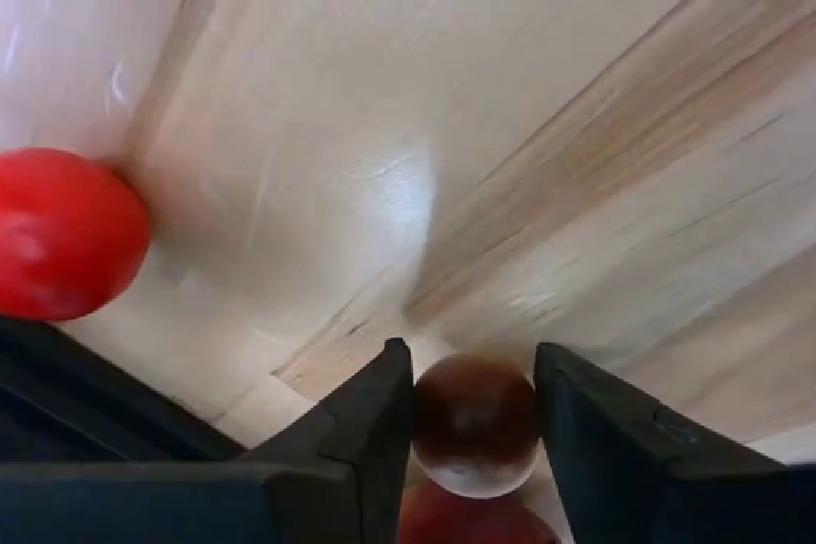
Prompt: How far is the small dark red ball at x=473, y=425 from where the fingertips are? Reply in plain English.
Response: 0.018 m in a straight line.

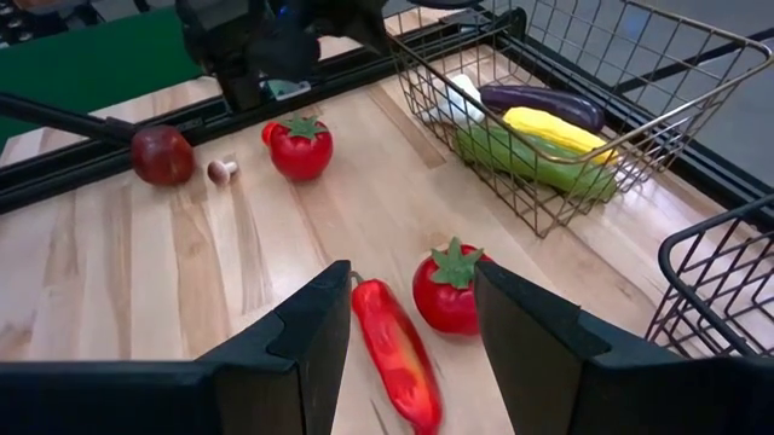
Prompt: How far is the long red pepper from where the fingertips are? Reply in plain English.
Response: 0.185 m in a straight line.

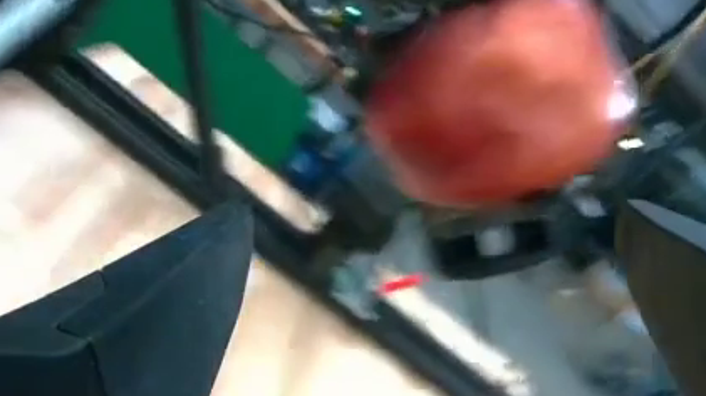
Prompt: How far is the apple at x=492, y=118 from where the fingertips are? Reply in plain English.
Response: 0.046 m in a straight line.

